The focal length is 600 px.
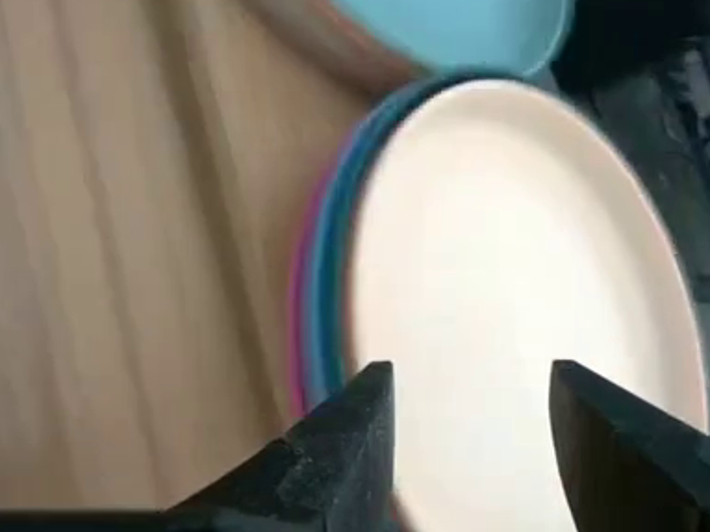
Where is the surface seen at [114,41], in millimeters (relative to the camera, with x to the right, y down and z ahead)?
(-87, -82, 231)

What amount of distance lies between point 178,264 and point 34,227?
0.150 ft

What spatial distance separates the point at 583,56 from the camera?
2085 mm

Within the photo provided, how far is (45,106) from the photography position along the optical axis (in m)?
0.209

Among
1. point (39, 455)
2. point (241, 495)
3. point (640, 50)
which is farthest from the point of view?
point (640, 50)

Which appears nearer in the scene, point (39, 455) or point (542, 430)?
point (39, 455)

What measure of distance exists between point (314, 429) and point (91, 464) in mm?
137

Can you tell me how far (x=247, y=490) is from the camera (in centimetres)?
6.3

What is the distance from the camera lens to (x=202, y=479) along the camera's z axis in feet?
0.675

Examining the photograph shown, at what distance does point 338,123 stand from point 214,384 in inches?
4.09

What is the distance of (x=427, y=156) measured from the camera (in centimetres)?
20.5

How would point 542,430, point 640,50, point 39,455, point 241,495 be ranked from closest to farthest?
point 241,495 < point 39,455 < point 542,430 < point 640,50

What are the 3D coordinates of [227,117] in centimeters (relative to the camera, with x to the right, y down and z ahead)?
(-3.9, -4.6, 19.5)

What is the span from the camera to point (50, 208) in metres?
0.201

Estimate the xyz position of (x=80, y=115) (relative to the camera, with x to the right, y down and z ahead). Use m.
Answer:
(-0.092, -0.051, 0.216)

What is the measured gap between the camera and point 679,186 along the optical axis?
2.552 meters

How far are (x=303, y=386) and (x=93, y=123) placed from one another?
0.417 feet

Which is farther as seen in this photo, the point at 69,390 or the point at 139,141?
the point at 139,141

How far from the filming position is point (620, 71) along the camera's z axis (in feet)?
6.652

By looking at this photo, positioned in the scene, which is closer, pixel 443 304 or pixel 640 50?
pixel 443 304

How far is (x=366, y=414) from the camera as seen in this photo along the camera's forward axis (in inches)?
3.22

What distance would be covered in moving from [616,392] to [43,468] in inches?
6.38

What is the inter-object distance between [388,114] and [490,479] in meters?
0.122
